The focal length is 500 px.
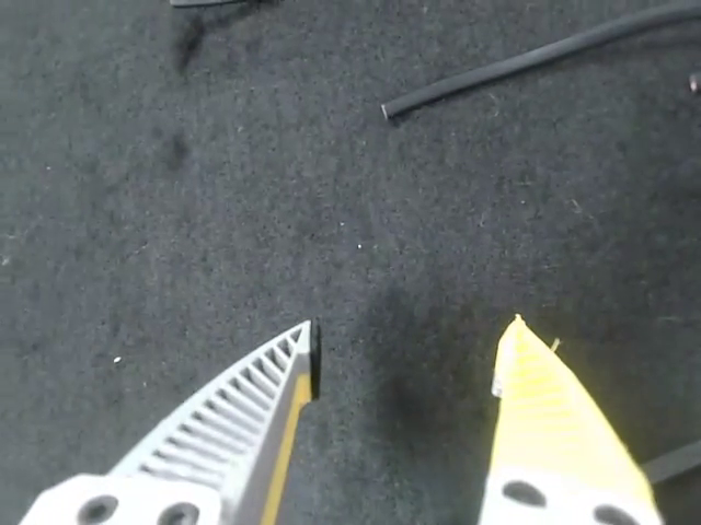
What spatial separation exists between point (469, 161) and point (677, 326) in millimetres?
71

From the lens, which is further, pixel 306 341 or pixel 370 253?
pixel 370 253

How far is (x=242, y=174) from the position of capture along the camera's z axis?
17.1 cm

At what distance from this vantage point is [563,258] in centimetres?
14.0

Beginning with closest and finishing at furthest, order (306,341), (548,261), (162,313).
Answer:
(306,341), (548,261), (162,313)

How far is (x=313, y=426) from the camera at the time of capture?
14.9 cm

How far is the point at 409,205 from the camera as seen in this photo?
0.506ft

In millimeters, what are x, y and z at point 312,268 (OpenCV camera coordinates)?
(-8, 4, 158)

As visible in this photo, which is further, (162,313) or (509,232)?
(162,313)

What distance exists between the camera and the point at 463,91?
15.7 cm

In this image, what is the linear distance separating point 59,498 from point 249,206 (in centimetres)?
11.0

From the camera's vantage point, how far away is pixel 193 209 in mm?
173

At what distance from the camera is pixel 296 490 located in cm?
14.7

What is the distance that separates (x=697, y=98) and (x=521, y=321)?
0.263 feet

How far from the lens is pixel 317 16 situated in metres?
0.18

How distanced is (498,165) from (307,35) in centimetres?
8.2

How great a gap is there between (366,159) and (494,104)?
0.139 feet

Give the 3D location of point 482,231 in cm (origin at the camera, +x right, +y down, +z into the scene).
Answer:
(4.2, -0.7, 14.7)

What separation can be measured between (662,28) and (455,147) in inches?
2.67

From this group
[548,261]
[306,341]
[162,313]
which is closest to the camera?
[306,341]

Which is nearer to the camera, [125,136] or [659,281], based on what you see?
[659,281]

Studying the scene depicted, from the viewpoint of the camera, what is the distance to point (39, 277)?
0.18 m

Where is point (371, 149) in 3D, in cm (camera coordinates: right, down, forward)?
(1.1, -3.5, 16.1)
